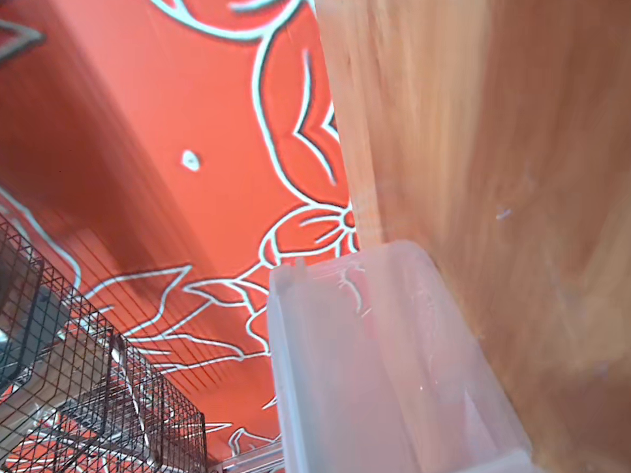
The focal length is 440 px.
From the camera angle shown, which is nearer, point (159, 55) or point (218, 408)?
point (159, 55)

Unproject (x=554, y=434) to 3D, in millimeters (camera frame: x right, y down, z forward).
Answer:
(59, 45, 98)

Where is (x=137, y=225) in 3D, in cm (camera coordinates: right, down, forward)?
(-16.9, -0.7, 45.1)

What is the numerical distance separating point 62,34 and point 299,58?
6.47 inches

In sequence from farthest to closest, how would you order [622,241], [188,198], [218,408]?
[218,408] > [188,198] > [622,241]

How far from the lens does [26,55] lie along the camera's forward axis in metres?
0.34

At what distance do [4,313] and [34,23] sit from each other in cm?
18.6

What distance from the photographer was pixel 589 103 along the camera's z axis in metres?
0.06

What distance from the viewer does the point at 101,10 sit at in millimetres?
332

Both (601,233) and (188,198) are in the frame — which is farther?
(188,198)

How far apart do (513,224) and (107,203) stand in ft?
1.34

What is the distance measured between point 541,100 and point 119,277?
48.6cm

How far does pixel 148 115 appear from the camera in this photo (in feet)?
1.26

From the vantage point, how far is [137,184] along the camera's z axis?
42.3 centimetres

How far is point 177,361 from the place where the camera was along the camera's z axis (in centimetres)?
60.6

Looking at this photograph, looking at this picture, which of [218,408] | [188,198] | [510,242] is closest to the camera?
[510,242]

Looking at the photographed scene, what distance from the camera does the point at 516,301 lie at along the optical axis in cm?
10.1

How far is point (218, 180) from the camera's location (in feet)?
1.42

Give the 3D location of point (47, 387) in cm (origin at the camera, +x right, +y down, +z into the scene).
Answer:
(-20.5, 11.2, 35.7)

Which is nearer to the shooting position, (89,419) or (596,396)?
(596,396)

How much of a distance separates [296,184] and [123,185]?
0.15 metres

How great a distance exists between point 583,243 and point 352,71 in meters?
0.19

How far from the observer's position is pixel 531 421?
0.11m
